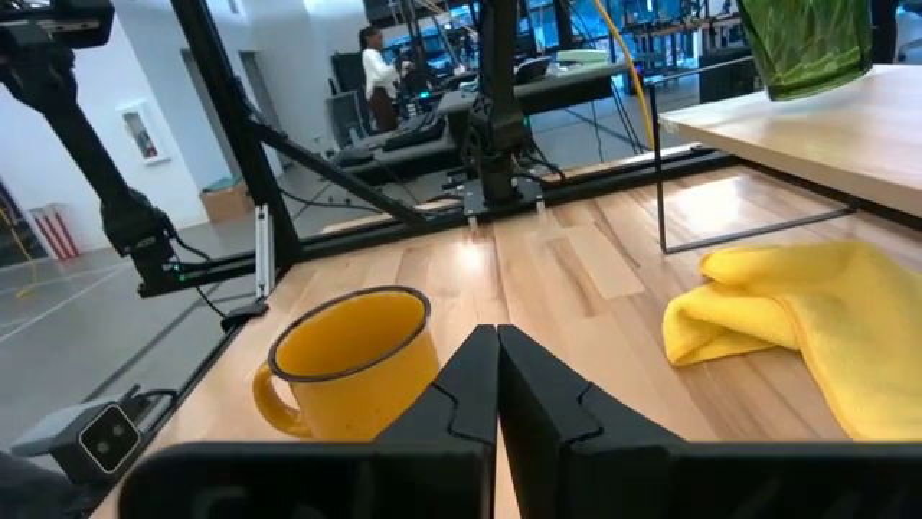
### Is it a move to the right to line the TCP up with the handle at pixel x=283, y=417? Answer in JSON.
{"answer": false}

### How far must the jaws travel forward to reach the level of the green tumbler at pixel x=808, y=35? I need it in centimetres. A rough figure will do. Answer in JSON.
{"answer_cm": 26}

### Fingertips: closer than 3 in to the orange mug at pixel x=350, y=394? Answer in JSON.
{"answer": false}

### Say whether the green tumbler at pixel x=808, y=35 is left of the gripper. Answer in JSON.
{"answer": false}

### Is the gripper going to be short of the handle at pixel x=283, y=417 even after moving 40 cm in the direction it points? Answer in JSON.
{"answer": false}

